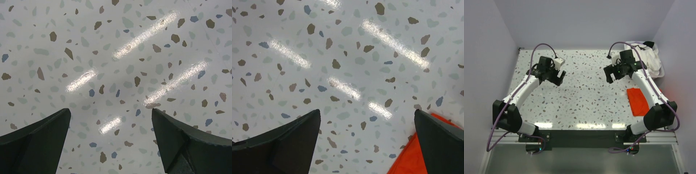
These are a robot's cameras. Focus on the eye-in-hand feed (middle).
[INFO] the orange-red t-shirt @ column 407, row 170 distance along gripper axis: 2 centimetres
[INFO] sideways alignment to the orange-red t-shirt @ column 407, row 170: 9 centimetres to the right
